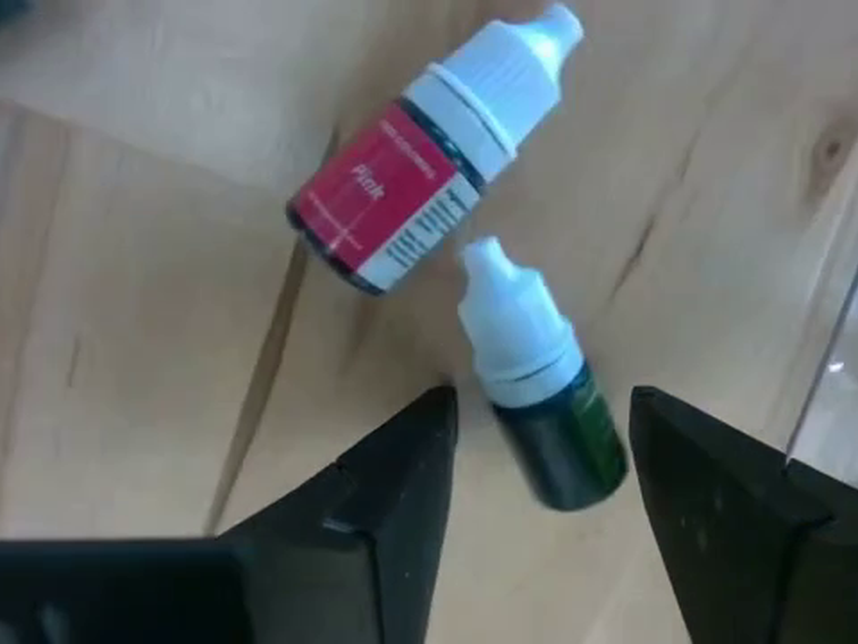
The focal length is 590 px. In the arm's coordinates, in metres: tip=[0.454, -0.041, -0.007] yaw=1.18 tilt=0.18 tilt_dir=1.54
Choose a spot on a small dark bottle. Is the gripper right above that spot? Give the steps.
Small dark bottle: at (529, 365)
Spot straight below the gripper: (553, 420)
Offset right in the picture ~ -0.007 m
Offset up in the picture ~ 0.015 m
Picture right, in the arm's axes = (cos(yaw), sin(yaw)) = (cos(1.18), sin(1.18)) = (0.381, 0.925)
Picture up, in the arm's axes = (-sin(yaw), cos(yaw)) = (-0.925, 0.381)
Move = offset right * picture right + offset up * picture up = -0.007 * (0.381, 0.925) + 0.015 * (-0.925, 0.381) = (-0.017, -0.001) m
Target = tip + move = (0.454, -0.041) + (-0.017, -0.001) = (0.437, -0.042) m
Distance to move = sqrt((-0.017)**2 + (-0.001)**2) = 0.017 m
Lined up (within 0.02 m)? 0.017 < 0.02, so yes
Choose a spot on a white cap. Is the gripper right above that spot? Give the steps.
White cap: at (519, 330)
Spot straight below the gripper: (553, 420)
Offset right in the picture ~ -0.009 m
Offset up in the picture ~ 0.022 m
Picture right, in the arm's axes = (cos(yaw), sin(yaw)) = (cos(1.18), sin(1.18)) = (0.381, 0.925)
Picture up, in the arm's axes = (-sin(yaw), cos(yaw)) = (-0.925, 0.381)
Move = offset right * picture right + offset up * picture up = -0.009 * (0.381, 0.925) + 0.022 * (-0.925, 0.381) = (-0.024, 0.000) m
Target = tip + move = (0.454, -0.041) + (-0.024, 0.000) = (0.430, -0.041) m
Distance to move = sqrt((-0.024)**2 + 0.000**2) = 0.024 m
Lined up (within 0.02 m)? 0.024 >= 0.02, so no
